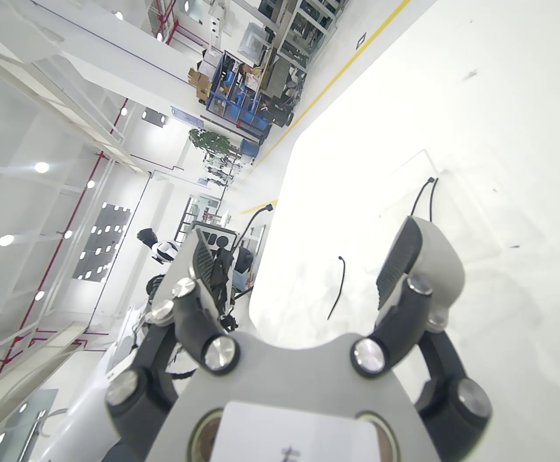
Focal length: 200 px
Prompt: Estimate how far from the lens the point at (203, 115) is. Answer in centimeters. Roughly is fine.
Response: Around 452cm.

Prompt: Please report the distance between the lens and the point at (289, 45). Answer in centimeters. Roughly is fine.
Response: I'd say 351cm.

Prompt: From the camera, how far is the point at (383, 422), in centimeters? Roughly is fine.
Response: Maybe 4cm.

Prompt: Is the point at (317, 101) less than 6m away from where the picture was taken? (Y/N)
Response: Y

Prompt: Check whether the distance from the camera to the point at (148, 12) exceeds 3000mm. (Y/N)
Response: Y

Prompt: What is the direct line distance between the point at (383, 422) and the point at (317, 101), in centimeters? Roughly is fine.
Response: Approximately 308cm.

